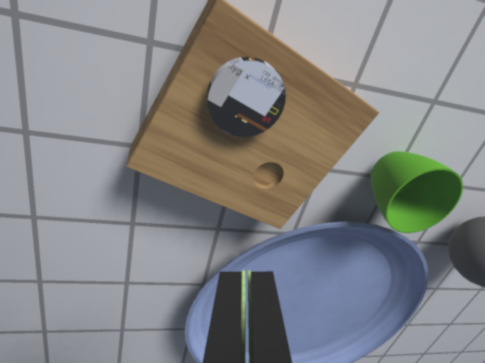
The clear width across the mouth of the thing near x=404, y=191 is 0.05 m.
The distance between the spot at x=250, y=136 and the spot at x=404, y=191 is 0.14 m.
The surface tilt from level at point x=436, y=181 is 76°.
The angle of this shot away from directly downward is 35°.
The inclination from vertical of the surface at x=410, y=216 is 10°.
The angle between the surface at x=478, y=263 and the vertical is 27°.
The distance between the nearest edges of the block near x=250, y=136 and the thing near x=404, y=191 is 0.04 m.
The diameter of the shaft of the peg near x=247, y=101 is 0.04 m.
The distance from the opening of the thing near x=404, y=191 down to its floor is 0.03 m.
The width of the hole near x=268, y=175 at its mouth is 0.02 m.
